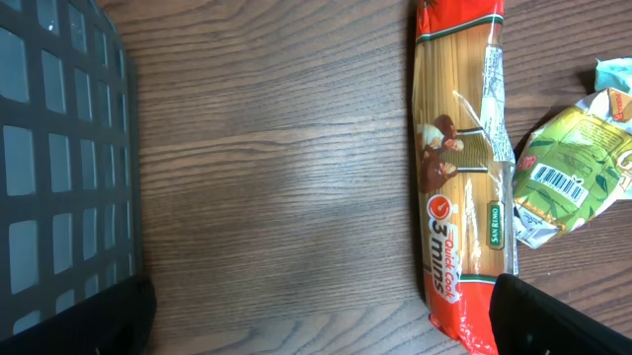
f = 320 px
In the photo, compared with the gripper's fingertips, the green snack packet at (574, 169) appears higher.
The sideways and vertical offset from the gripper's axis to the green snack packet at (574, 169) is 19.3 cm to the right and 2.6 cm down.
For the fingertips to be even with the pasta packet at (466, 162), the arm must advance 13.4 cm.
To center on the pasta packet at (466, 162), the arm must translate right.
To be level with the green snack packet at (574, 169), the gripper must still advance 14.6 cm.
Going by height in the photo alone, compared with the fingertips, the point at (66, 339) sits lower.
